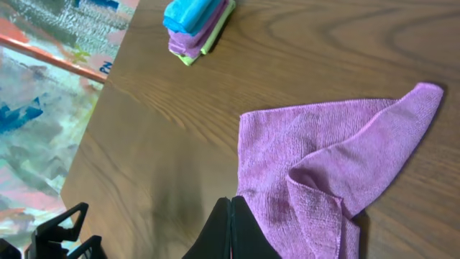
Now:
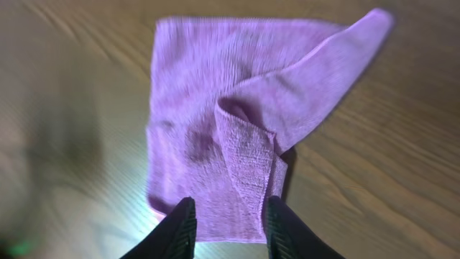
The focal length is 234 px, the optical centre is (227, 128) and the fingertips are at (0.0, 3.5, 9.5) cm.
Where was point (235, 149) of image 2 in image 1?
[305, 212]
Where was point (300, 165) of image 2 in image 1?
[375, 230]
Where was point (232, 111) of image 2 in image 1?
[302, 179]
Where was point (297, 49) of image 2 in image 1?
[354, 122]
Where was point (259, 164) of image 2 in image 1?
[329, 226]
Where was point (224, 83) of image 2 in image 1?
[294, 156]
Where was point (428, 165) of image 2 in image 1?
out of view
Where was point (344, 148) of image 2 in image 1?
[420, 213]
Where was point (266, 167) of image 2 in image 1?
[335, 229]
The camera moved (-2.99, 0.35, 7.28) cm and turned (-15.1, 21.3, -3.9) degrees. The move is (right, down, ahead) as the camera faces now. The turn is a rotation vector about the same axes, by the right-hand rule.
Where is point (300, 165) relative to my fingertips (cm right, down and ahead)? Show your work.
Same point in image 1: (375, 230)
Lens distortion: small
Without the rotation = (375, 230) rotated by (15.1, -21.3, 3.9) degrees = (263, 159)
Parallax in x = 263 − 300 = -37 px
Pixels from centre = 263 − 227 = 36 px
Depth = (focal length × move right − pixels from centre × move ahead) / parallax = (234 × (-2.99) − 36 × 7.28) / (-37) = (-699.66 − 262.08) / (-37) = -961.74 / (-37) = 26.0 cm
Right of the camera = (x − centre x) × depth / focal length = (300 − 227) × 26.0 / 234 = 8.1 cm
Down from the camera = (y − centre y) × depth / focal length = (165 − 128) × 26.0 / 234 = 4.1 cm
From the fingertips = (right, down, depth) − fingertips = (8.1, 4.1, 26.0) − (0.0, 3.5, 9.5) = (8.1, 0.6, 16.5) cm
Between the fingers? no
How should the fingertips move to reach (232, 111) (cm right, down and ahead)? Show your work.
Same point in image 1: (302, 179)
Lens distortion: small
Without the rotation = (302, 179) rotated by (15.1, -21.3, 3.9) degrees = (210, 117)
Parallax in x = 210 − 232 = -22 px
Pixels from centre = 210 − 227 = -17 px
Depth = (focal length × move right − pixels from centre × move ahead) / parallax = (234 × (-2.99) − (-17) × 7.28) / (-22) = (-699.66 − (-123.76)) / (-22) = -575.9 / (-22) = 26.2 cm
Right of the camera = (x − centre x) × depth / focal length = (232 − 227) × 26.2 / 234 = 0.6 cm
Down from the camera = (y − centre y) × depth / focal length = (111 − 128) × 26.2 / 234 = -1.9 cm
From the fingertips = (right, down, depth) − fingertips = (0.6, -1.9, 26.2) − (0.0, 3.5, 9.5) = (0.6, -5.4, 16.7) cm
Between the fingers? no
